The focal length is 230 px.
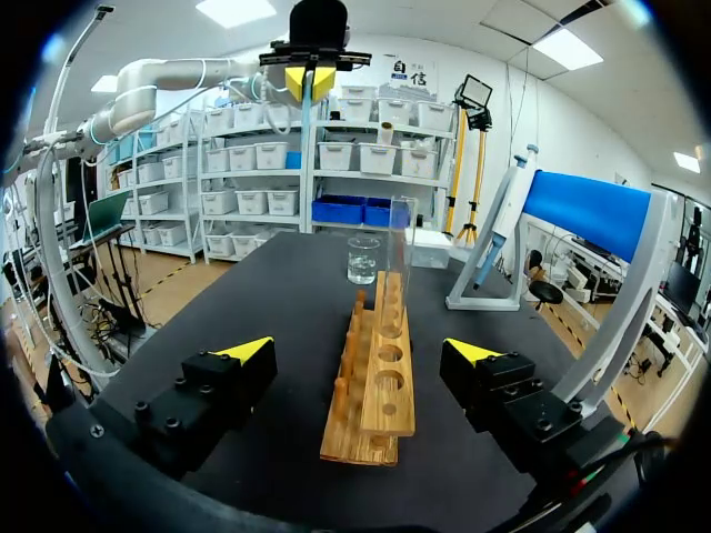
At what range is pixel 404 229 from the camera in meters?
0.168

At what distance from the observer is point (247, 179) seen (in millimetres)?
2303

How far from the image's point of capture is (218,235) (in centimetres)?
201.1

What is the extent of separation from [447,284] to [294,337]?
1.134 ft

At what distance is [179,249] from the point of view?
2.202m

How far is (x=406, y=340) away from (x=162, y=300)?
217.4 centimetres

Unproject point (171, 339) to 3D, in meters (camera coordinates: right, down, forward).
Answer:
(-0.289, 0.121, 0.257)

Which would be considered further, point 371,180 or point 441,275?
point 371,180

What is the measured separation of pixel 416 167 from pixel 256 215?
1.454m

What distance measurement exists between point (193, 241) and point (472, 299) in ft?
9.219

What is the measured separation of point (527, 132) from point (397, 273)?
2.953 metres

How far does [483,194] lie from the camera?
7.239 ft

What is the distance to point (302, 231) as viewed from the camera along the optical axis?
198.1 centimetres

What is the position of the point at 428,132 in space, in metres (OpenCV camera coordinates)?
(0.535, -1.003, 1.594)

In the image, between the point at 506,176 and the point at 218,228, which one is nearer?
the point at 506,176

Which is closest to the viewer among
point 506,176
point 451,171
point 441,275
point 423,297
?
point 506,176

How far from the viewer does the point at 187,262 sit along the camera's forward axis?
2173 mm

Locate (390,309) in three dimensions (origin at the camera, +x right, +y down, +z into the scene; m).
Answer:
(0.026, 0.042, 0.197)

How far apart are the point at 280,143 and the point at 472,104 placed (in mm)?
1564

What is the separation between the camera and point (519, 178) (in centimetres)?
24.9

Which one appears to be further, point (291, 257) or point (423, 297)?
point (291, 257)

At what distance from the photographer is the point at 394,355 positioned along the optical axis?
19.6cm

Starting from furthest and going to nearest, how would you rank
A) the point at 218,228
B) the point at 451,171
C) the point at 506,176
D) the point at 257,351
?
the point at 218,228, the point at 451,171, the point at 506,176, the point at 257,351
